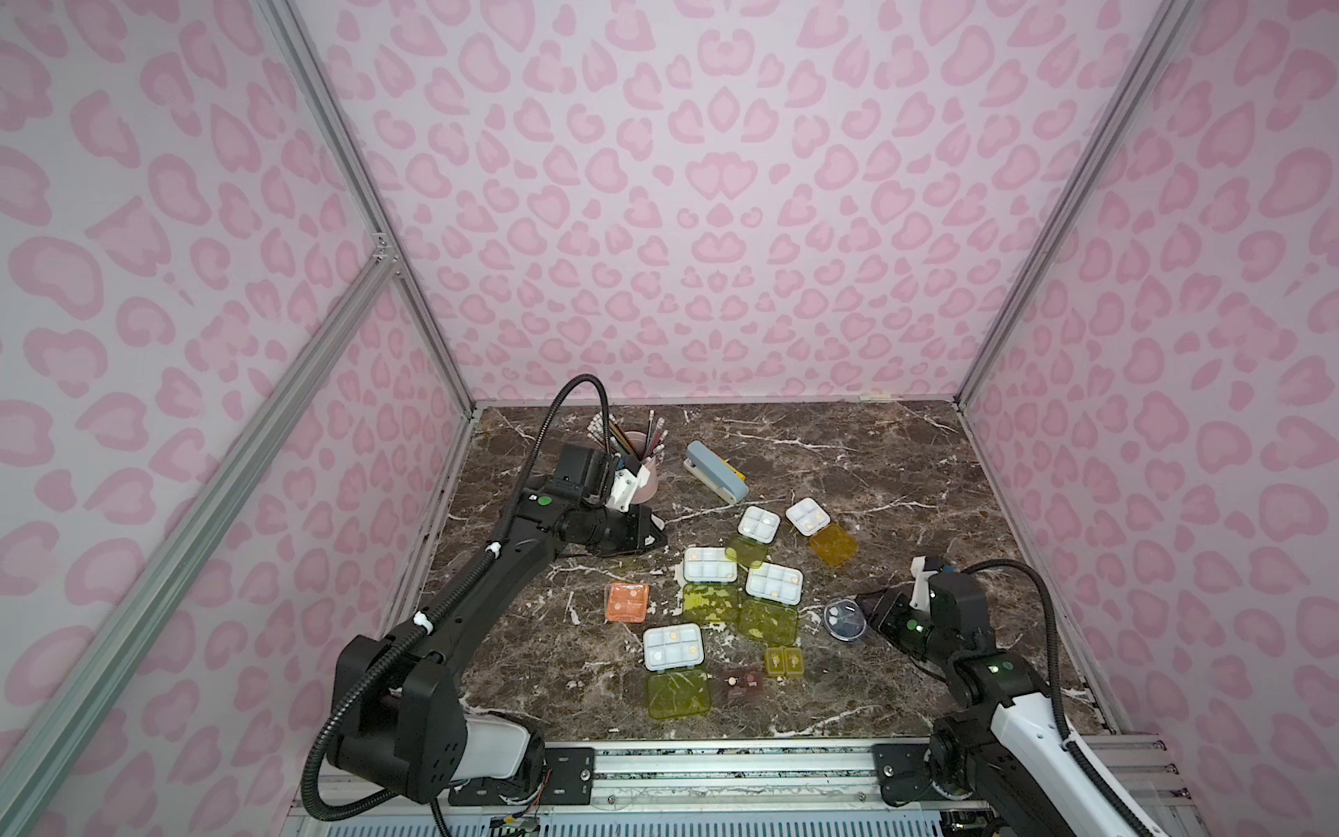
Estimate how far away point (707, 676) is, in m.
0.837
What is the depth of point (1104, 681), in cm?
87.6
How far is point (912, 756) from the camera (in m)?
0.760
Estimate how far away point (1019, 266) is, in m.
1.016
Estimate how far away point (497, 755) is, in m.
0.593
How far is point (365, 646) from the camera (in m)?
0.428
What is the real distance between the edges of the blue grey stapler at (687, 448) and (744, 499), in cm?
15.5
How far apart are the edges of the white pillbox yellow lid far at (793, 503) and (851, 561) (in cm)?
15.3
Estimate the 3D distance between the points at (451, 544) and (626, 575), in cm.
34.9
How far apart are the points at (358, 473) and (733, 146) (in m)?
0.840
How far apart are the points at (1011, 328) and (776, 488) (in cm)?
58.6
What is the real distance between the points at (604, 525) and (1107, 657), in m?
0.876
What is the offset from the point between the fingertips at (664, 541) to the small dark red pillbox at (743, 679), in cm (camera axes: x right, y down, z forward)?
12.6, 23.0, 3.3
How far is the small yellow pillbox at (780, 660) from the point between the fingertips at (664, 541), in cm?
27.0
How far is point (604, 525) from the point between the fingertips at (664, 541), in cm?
14.4
